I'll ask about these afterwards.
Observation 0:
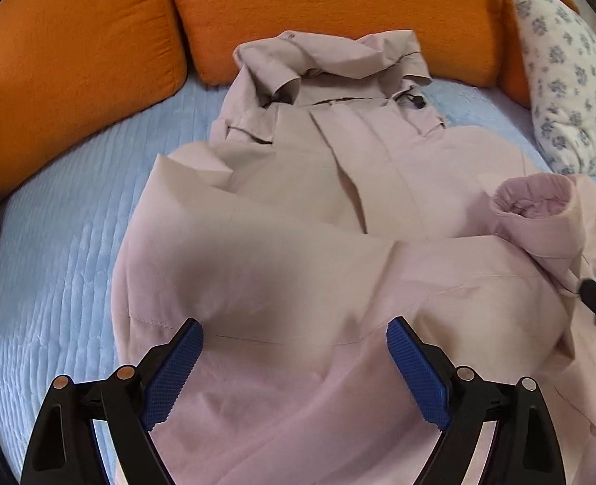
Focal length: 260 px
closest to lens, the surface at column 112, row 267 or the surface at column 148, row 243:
the surface at column 148, row 243
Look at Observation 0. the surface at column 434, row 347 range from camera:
80 mm
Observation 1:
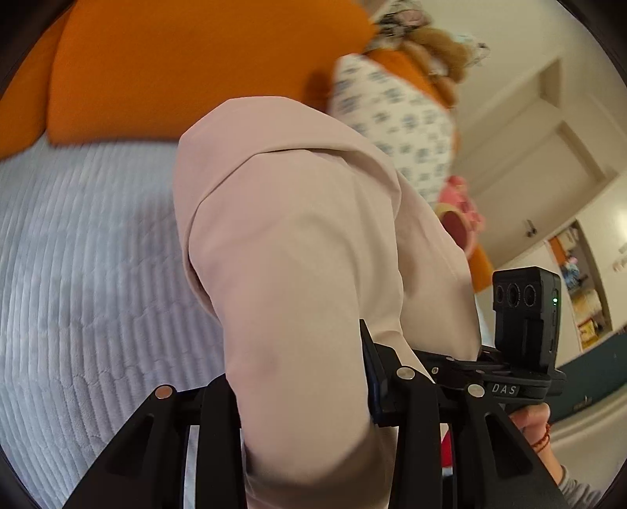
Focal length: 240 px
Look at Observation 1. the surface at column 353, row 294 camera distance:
100 mm
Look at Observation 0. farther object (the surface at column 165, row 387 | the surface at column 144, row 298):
the surface at column 144, row 298
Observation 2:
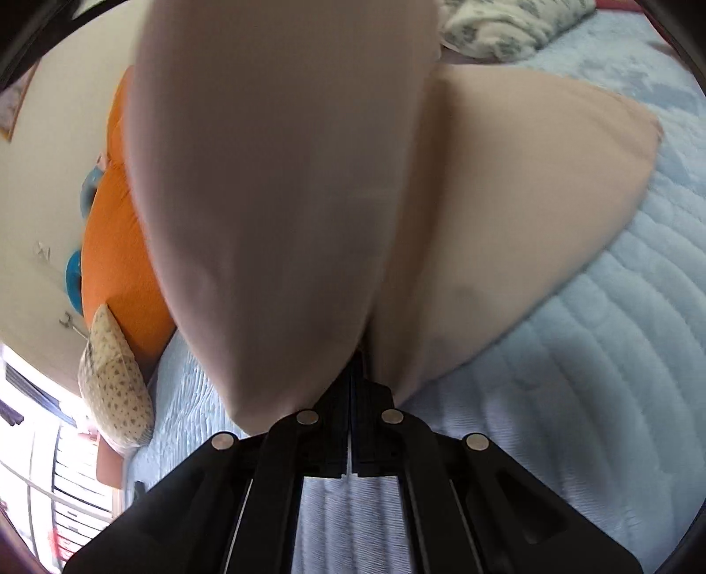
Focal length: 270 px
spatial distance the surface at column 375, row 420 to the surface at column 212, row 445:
50 mm
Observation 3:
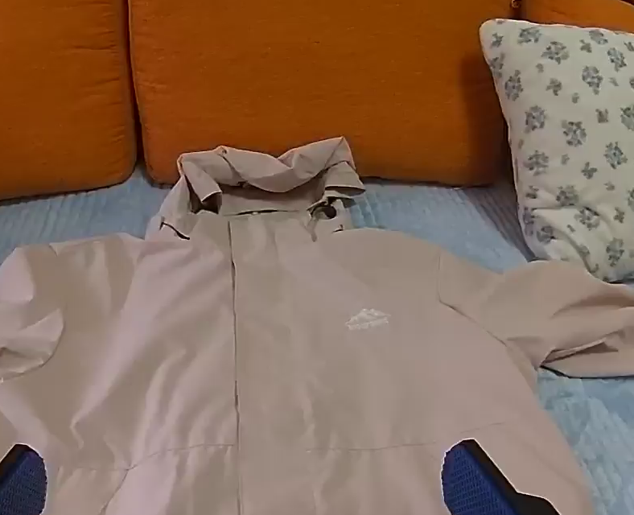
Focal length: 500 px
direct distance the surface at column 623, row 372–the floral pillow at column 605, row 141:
292 mm
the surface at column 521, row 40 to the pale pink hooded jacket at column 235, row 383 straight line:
558 mm
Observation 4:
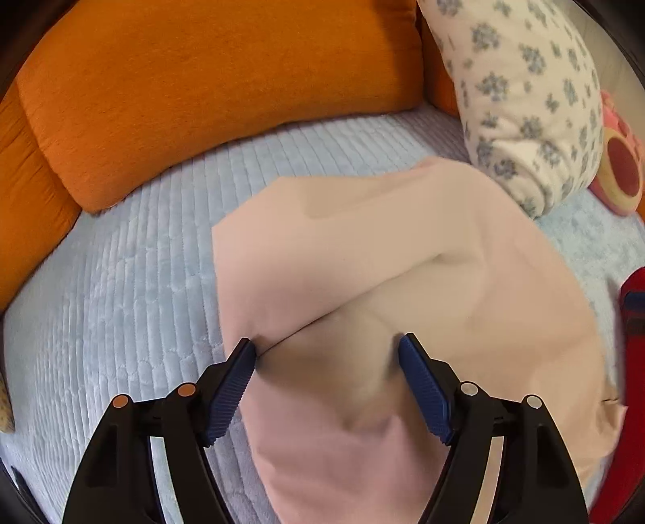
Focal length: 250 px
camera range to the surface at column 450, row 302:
136 mm
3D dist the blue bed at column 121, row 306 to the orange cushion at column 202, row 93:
243 mm
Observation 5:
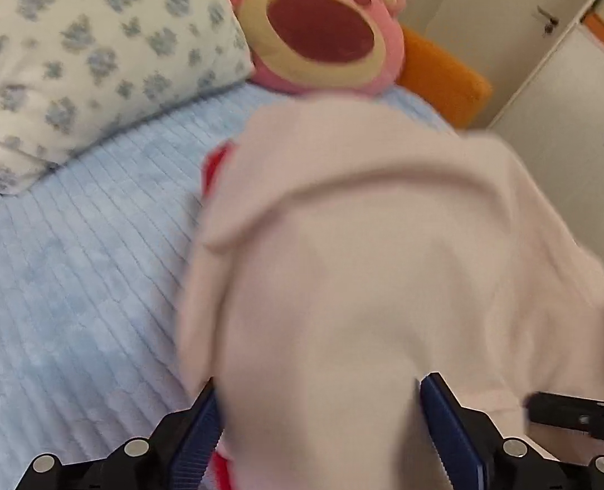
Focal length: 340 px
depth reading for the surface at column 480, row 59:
1376 mm
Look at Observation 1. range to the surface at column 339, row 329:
87 mm
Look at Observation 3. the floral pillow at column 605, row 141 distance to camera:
569 mm
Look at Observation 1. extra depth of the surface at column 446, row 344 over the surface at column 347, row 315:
79 mm
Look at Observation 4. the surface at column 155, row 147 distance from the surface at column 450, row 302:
334 mm
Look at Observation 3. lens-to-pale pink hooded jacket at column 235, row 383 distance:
419 mm
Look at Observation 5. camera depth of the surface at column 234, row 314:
116 mm
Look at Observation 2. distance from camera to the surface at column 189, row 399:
400 mm
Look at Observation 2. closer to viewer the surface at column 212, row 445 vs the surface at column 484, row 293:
the surface at column 212, row 445
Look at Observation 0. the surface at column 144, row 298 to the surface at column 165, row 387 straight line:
62 mm
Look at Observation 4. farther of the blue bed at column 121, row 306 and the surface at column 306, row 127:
the surface at column 306, row 127
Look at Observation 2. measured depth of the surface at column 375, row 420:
80 mm
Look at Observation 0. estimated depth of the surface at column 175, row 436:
100 mm
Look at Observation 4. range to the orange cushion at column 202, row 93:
193 mm
